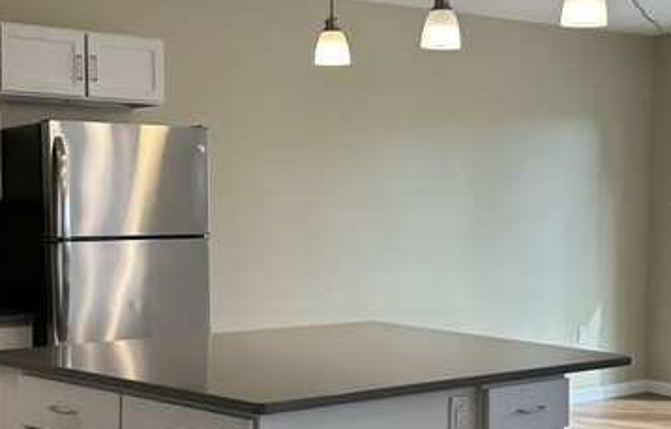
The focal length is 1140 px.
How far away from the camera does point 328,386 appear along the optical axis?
9.48 feet

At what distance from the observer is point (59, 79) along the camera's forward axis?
16.5 feet

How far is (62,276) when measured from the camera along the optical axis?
15.2ft

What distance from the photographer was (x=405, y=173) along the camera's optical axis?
6677 mm

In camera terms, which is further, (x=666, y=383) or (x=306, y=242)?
(x=666, y=383)

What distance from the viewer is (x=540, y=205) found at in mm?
7403

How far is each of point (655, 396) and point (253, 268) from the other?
3.36 m

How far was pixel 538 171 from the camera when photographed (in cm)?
738

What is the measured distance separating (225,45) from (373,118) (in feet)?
3.46

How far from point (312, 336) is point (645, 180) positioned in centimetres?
470

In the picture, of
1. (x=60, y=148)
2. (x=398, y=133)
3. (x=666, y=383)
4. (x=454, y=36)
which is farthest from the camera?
(x=666, y=383)

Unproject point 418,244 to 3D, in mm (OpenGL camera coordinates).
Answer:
(499, -179, -6769)

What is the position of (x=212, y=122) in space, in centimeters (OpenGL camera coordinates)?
(-62, 47, -583)

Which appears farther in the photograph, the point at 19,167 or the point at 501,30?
the point at 501,30

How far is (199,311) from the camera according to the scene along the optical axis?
507 cm

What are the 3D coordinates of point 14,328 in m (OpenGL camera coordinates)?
(-1.31, -0.47, -4.68)

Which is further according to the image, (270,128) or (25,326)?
(270,128)

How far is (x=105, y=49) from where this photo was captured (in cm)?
516

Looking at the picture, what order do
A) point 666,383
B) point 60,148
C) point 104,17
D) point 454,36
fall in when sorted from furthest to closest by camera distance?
point 666,383, point 104,17, point 60,148, point 454,36

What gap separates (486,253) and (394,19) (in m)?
1.59

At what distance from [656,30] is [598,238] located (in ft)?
4.82

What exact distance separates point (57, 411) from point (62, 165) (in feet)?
5.01

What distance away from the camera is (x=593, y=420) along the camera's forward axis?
692 cm
